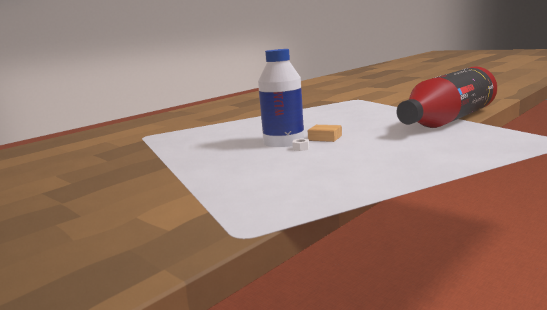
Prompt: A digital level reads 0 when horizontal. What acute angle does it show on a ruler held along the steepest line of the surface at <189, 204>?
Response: approx. 0°

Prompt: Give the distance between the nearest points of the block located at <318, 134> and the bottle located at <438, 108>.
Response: approx. 2.8 inches

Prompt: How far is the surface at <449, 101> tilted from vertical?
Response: approx. 12°

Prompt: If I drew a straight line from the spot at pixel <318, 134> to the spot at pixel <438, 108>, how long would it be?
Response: approx. 6.0 inches

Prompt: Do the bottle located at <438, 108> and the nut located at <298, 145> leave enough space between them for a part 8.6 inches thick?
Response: no

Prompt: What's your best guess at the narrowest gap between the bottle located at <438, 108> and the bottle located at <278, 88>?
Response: approx. 4.6 inches

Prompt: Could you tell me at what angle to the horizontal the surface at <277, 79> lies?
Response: approx. 60°

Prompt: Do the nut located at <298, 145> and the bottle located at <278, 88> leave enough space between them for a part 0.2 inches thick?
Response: yes

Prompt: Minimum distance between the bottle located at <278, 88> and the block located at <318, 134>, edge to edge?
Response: approx. 0.2 inches

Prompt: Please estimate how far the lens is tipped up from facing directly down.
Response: approx. 73°

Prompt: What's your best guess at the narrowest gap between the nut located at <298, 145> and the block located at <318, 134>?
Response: approx. 1.0 inches

